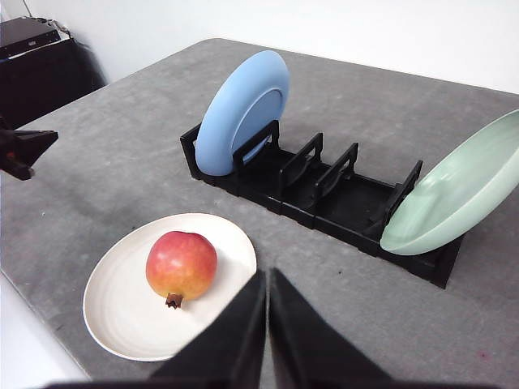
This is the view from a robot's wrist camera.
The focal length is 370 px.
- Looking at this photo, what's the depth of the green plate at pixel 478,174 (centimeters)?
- 41.6 centimeters
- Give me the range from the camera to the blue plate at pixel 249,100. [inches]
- 18.1 inches
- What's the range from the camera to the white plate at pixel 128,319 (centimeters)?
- 41.1 centimeters
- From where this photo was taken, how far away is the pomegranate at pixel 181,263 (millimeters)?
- 390 millimeters
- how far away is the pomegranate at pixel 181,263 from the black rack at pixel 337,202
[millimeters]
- 235 millimeters
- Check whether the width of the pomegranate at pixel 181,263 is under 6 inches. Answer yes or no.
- Yes
